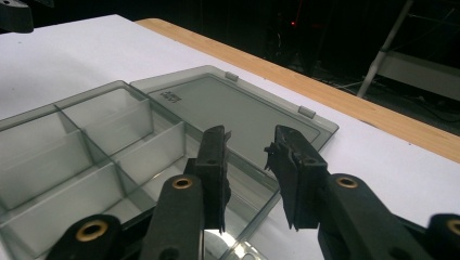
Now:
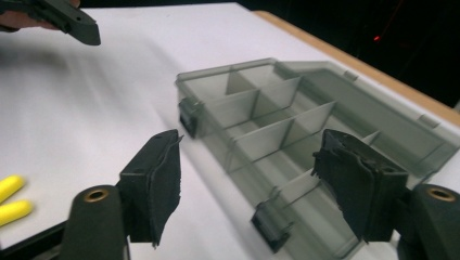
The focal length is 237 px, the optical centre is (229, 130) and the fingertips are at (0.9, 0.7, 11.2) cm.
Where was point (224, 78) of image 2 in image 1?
[54, 119]
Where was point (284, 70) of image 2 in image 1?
[136, 93]
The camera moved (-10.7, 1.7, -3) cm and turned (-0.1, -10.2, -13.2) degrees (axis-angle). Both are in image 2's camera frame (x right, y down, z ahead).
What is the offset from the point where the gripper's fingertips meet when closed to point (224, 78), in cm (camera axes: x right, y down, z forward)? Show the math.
In image 1: (54, 119)
Lens distortion: small
With the camera's turn undone = (54, 119) rotated by (0.1, 10.2, 13.2) degrees = (118, 89)
Parallax in x = 118 - 224 = -106 px
Pixels from centre = 118 - 229 = -111 px
Depth = (focal length × move right - pixels from centre × move ahead) / parallax = (237 × (-10.7) - (-111) × (-3)) / (-106) = (-2535.9 - 333) / (-106) = -2868.9 / (-106) = 27.1 cm
Right of the camera = (x - centre x) × depth / focal length = (224 - 229) × 27.1 / 237 = -0.6 cm
Down from the camera = (y - centre y) × depth / focal length = (78 - 130) × 27.1 / 237 = -5.9 cm
Offset = (right, down, depth) - fingertips = (-0.6, -5.9, 27.1) - (0.9, 0.7, 11.2) = (-1.5, -6.6, 15.9) cm
Between the fingers? no
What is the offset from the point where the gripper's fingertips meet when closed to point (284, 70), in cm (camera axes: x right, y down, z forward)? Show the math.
In image 1: (136, 93)
Lens distortion: small
With the camera's turn undone = (136, 93) rotated by (0.1, 10.2, 13.2) degrees = (192, 80)
Parallax in x = 192 - 284 = -92 px
Pixels from centre = 192 - 229 = -37 px
Depth = (focal length × move right - pixels from centre × move ahead) / parallax = (237 × (-10.7) - (-37) × (-3)) / (-92) = (-2535.9 - 111) / (-92) = -2646.9 / (-92) = 28.8 cm
Right of the camera = (x - centre x) × depth / focal length = (284 - 229) × 28.8 / 237 = 6.7 cm
Down from the camera = (y - centre y) × depth / focal length = (70 - 130) × 28.8 / 237 = -7.3 cm
Offset = (right, down, depth) - fingertips = (6.7, -7.3, 28.8) - (0.9, 0.7, 11.2) = (5.8, -8.0, 17.6) cm
Between the fingers? no
